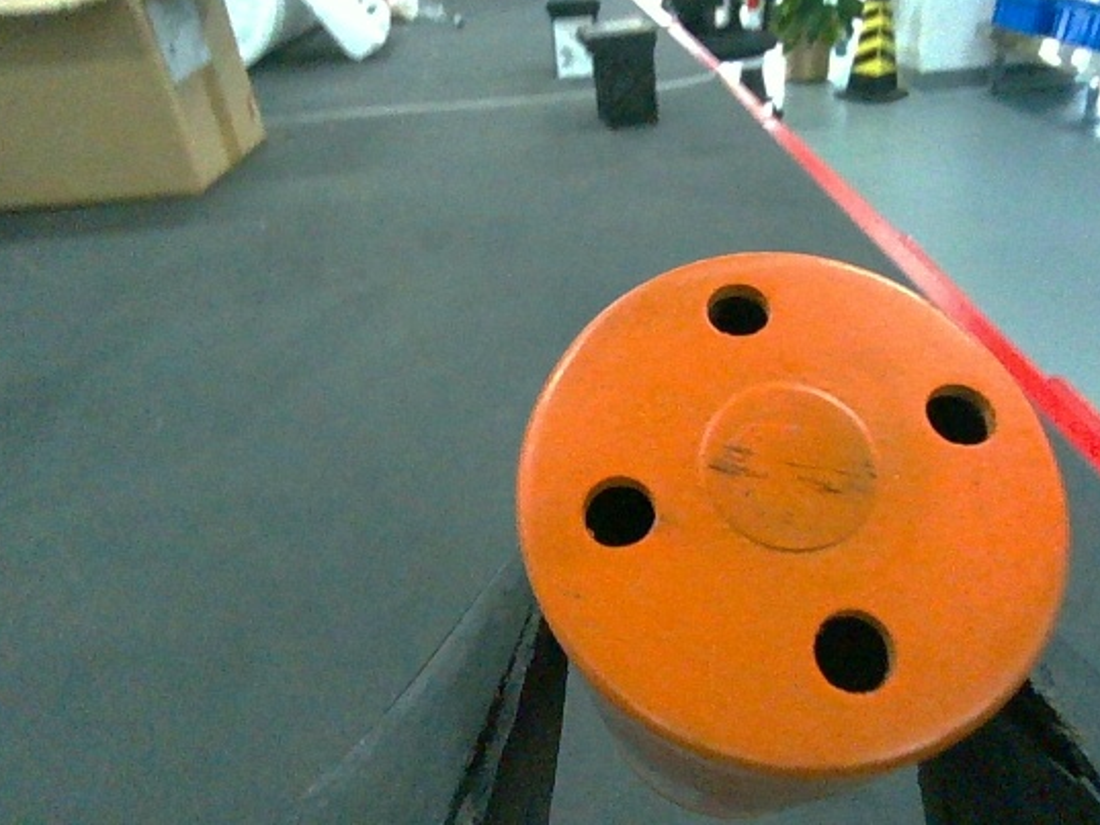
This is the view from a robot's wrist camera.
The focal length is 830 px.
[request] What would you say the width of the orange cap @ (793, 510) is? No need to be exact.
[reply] 4 centimetres
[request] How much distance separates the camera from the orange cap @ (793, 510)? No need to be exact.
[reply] 6 centimetres
